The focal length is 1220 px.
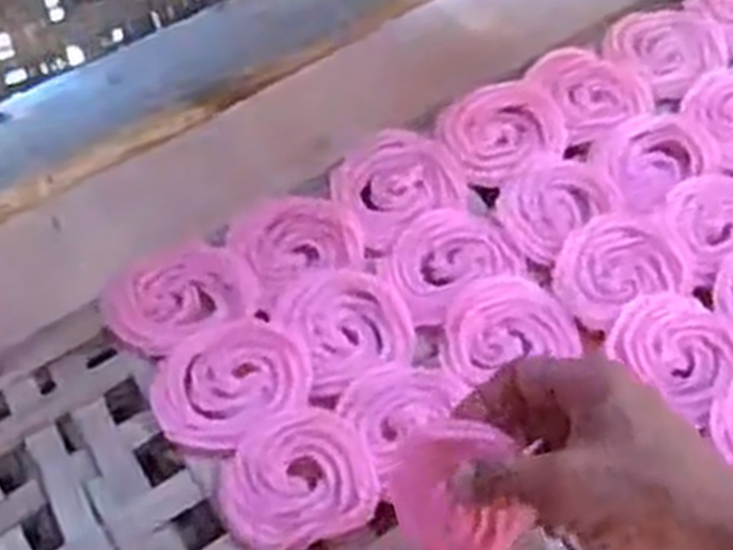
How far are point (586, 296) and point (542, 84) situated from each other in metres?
0.16

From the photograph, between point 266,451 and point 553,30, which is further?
point 553,30

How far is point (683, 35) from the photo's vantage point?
2.493ft

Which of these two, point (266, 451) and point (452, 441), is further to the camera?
point (266, 451)

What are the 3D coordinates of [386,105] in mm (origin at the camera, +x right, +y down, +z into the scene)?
(13, -114, 820)

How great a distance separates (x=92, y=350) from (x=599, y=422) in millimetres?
298

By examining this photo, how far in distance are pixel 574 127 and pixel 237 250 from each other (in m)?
0.21

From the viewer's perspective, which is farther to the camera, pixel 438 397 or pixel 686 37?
pixel 686 37

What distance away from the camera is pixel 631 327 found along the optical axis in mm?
628

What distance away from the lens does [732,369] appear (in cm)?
61.3

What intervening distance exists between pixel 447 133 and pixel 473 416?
0.833 ft

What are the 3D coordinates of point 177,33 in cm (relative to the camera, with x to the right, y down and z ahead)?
(-14.7, -18.9, 96.3)

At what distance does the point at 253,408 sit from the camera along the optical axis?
24.11 inches

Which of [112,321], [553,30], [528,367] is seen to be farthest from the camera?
[553,30]

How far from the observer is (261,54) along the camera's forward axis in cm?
94.8

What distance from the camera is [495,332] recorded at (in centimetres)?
63.7

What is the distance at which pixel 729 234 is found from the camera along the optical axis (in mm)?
667

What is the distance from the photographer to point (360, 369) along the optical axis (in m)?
0.63

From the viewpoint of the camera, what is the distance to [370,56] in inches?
33.30

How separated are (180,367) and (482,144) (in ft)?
0.72

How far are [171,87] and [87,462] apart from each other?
396 millimetres

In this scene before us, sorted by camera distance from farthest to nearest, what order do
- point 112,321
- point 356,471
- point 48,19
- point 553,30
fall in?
point 48,19, point 553,30, point 112,321, point 356,471

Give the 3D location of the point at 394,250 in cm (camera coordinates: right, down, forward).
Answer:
(1.5, -1.4, 67.3)
